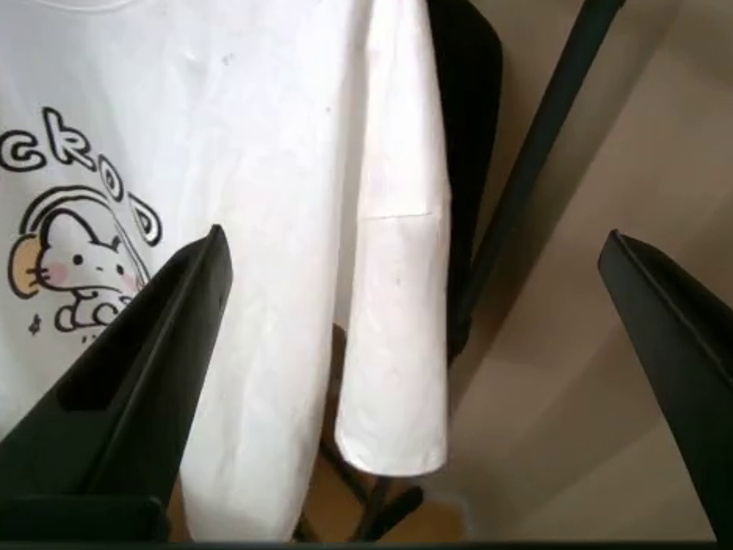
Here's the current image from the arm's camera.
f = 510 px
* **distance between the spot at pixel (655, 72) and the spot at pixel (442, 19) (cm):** 20.3
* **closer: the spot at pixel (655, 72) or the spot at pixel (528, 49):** spot at pixel (655, 72)
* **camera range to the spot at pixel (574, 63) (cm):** 29.3
